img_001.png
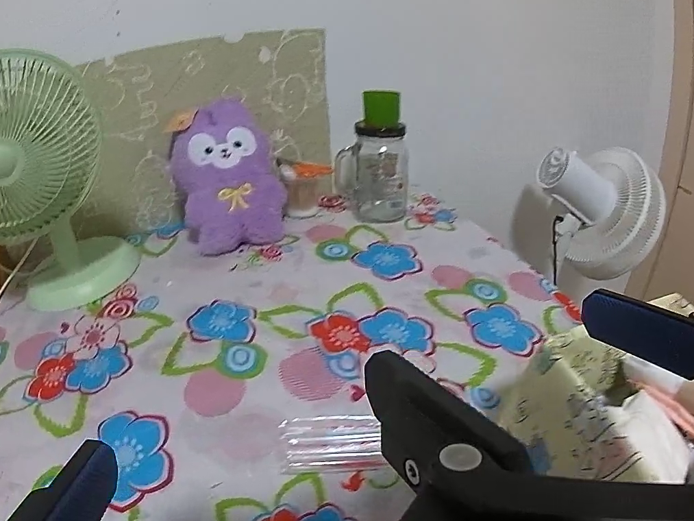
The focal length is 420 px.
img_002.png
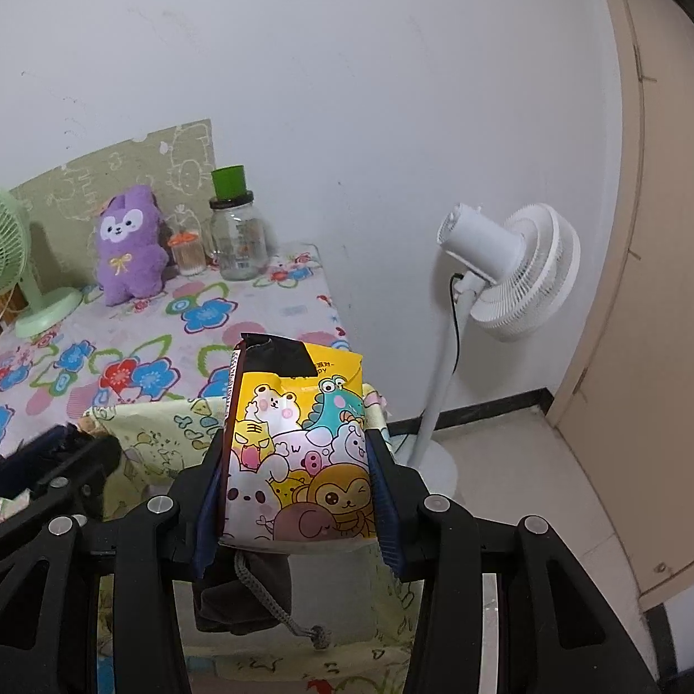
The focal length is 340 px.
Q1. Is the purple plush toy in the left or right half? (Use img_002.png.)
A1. left

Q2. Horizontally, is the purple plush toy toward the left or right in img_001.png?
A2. left

